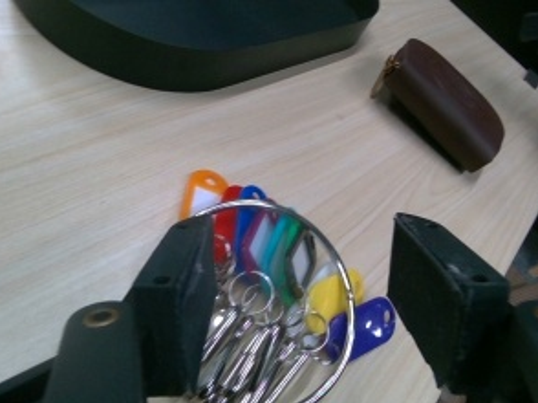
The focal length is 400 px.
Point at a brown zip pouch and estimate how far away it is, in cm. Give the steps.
Position in the image: (436, 94)
Edge pixels: (388, 59), (498, 150)
Size in pixels = sqrt((498 - 388)^2 + (150 - 59)^2) = 143 px
Actual size: about 10.4 cm
Distance = focal length * actual size / size in pixels = 400 * 10.4 / 143 = 29.1 cm
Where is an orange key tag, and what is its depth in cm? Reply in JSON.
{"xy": [207, 185], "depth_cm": 19.3}
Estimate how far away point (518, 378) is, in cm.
6.5
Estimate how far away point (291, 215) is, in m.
0.184
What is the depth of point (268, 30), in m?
0.292
